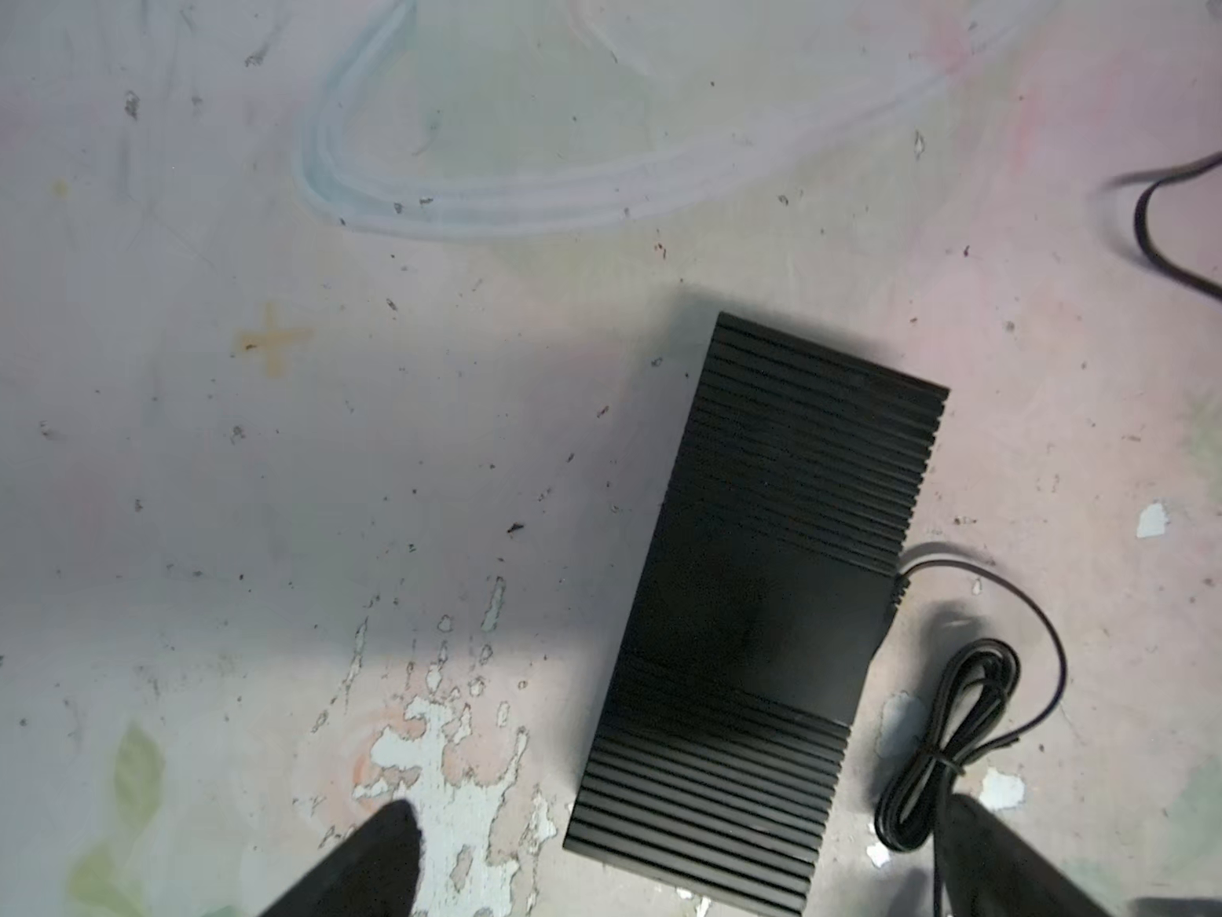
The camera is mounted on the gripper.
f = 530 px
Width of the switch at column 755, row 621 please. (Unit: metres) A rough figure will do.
Approx. 0.07 metres.
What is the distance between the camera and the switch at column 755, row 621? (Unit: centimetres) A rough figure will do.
Approx. 14 centimetres.
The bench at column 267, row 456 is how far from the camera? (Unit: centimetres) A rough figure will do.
Approx. 17 centimetres.
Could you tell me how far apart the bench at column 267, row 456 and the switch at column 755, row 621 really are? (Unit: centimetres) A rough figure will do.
Approx. 16 centimetres.
